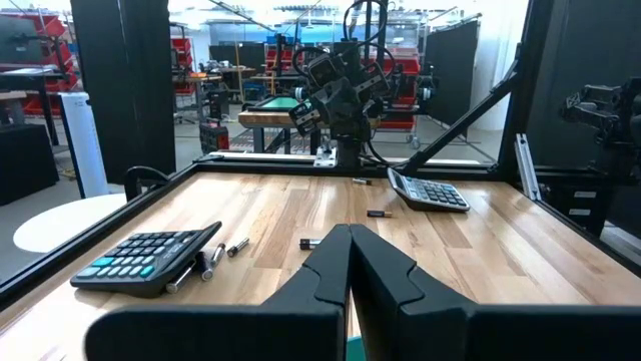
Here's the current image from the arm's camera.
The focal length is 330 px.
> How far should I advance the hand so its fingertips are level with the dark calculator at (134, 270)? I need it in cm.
21 centimetres.
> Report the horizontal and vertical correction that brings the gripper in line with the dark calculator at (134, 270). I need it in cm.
Left 22 centimetres; down 16 centimetres.
